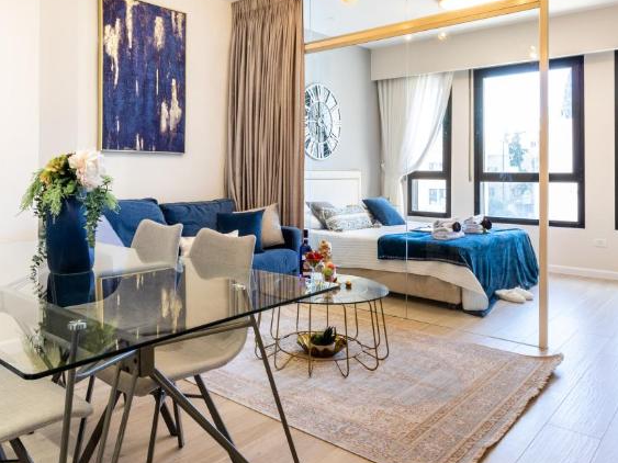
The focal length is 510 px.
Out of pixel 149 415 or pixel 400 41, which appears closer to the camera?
pixel 149 415

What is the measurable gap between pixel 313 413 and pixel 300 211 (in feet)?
8.02

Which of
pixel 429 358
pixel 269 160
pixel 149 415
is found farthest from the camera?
pixel 269 160

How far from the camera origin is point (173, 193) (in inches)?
181

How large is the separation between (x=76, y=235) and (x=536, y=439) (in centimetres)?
209

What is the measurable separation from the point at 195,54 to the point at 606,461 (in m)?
4.17

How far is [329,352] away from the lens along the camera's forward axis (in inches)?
126

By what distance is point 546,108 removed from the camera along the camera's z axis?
11.4 feet

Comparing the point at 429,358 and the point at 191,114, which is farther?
the point at 191,114

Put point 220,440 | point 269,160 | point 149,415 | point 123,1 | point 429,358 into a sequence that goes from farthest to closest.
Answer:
point 269,160
point 123,1
point 429,358
point 149,415
point 220,440

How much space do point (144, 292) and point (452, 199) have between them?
327 centimetres

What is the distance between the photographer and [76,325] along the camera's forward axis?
4.35ft

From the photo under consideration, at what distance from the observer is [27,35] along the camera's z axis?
3001mm

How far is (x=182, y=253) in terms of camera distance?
11.2 ft

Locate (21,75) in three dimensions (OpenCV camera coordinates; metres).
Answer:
(-1.81, -0.98, 2.99)

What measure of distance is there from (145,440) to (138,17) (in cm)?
335

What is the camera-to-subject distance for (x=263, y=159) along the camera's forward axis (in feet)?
15.8

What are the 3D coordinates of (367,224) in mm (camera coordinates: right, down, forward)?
(493, -79, 4608)

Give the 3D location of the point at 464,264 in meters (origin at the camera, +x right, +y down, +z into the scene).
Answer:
(1.16, 0.24, 4.07)

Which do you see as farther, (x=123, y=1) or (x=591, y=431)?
(x=123, y=1)

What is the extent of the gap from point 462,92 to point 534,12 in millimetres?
850

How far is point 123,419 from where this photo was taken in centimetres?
140

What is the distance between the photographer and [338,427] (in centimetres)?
239
